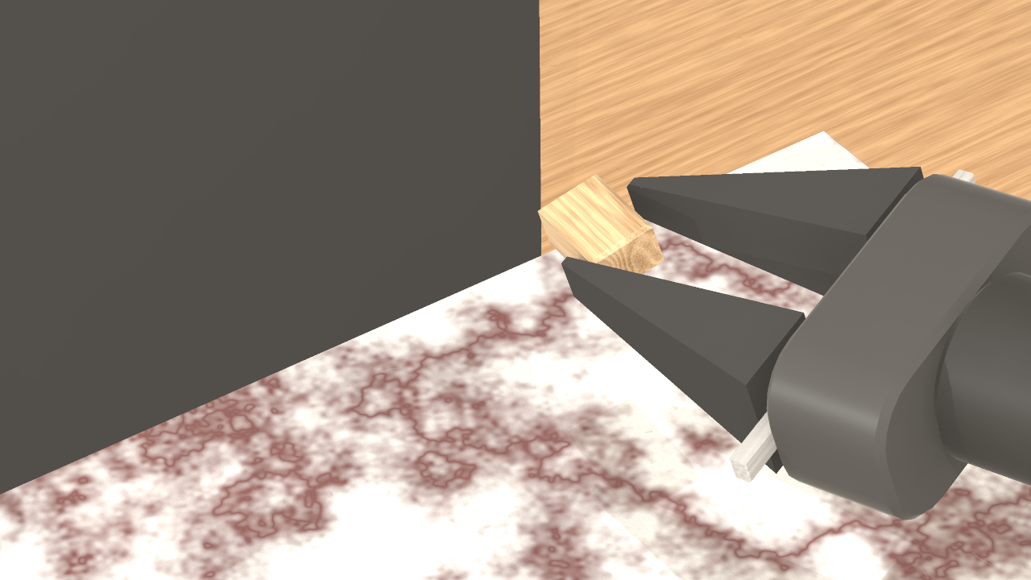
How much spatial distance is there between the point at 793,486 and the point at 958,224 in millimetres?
338

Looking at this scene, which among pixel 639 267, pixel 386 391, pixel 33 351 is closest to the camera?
pixel 639 267

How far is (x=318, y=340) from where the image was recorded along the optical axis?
69.50 inches

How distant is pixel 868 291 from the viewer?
1.018 metres

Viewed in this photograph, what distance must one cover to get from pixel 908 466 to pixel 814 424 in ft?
0.098

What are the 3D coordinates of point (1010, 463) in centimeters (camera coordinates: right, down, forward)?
(14.1, 4.9, 99.6)

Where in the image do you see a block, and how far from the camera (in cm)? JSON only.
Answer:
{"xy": [600, 229], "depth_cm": 109.6}

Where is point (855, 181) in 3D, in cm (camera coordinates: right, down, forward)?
(10.3, -3.3, 106.6)

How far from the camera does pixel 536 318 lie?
1.428 meters

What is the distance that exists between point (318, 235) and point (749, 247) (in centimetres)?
65.6

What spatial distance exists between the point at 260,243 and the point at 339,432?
341mm

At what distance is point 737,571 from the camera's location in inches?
51.77

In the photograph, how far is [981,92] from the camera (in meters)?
2.820

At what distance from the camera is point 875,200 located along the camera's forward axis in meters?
1.056

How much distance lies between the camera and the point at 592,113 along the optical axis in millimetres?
2803

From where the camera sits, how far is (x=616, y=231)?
1.093 m

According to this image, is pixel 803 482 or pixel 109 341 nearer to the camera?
pixel 803 482

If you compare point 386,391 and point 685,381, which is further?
point 386,391
